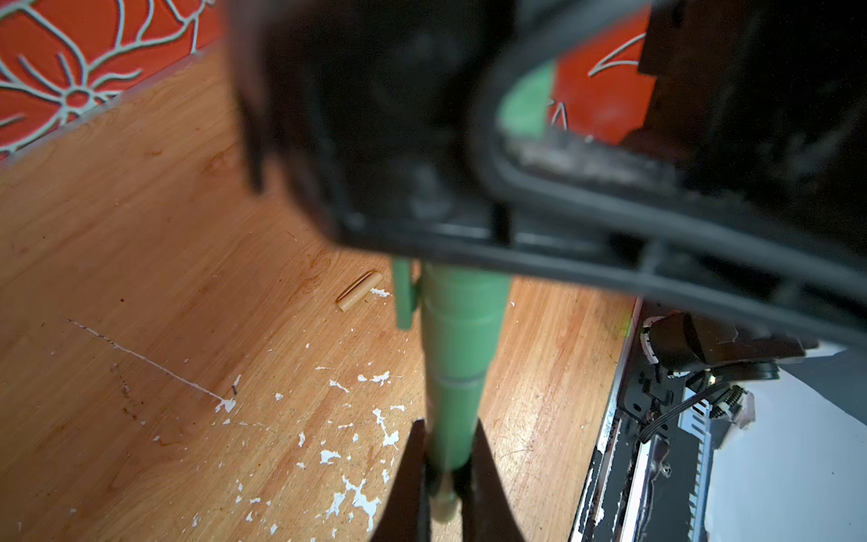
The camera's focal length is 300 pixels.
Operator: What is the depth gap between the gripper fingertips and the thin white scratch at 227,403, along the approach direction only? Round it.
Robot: About 14 centimeters.
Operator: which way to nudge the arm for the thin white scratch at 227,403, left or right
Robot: Left!
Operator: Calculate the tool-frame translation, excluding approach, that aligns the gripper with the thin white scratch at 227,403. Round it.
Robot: Left: 20 centimeters and down: 16 centimeters.
